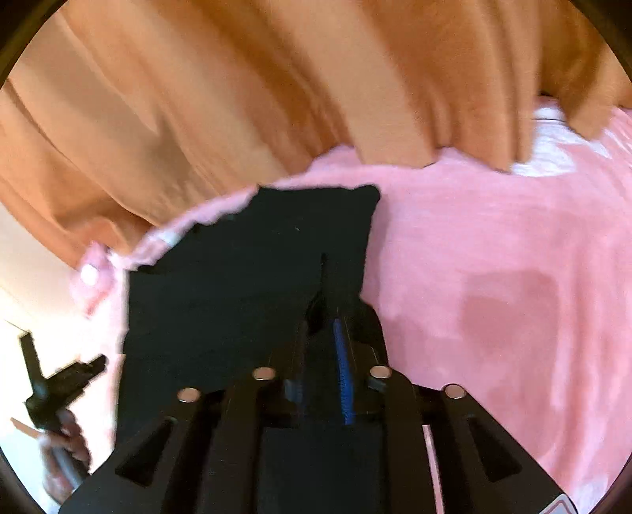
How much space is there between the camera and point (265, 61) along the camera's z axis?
21.3cm

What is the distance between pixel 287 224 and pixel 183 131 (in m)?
0.206

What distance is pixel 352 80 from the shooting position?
0.596 ft

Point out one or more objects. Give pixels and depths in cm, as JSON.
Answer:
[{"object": "pink cover", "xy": [494, 277], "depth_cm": 15.2}]

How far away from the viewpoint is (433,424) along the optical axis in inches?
2.43

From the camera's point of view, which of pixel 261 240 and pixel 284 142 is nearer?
pixel 261 240

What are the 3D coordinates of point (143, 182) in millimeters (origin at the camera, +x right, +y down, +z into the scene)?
(-277, -134, 300)

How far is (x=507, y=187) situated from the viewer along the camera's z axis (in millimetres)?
182

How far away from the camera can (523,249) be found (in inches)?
5.88

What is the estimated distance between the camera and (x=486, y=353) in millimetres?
129

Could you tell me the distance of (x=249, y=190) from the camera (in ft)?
1.091

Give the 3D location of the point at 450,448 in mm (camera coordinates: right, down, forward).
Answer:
(37, 50, 45)

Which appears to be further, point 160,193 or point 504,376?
point 160,193

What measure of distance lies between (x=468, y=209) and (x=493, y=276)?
0.237 ft

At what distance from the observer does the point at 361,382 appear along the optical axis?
77 millimetres

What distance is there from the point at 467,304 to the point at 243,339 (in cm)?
17.9

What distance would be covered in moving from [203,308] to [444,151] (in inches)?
13.02

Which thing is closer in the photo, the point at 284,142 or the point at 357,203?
the point at 357,203
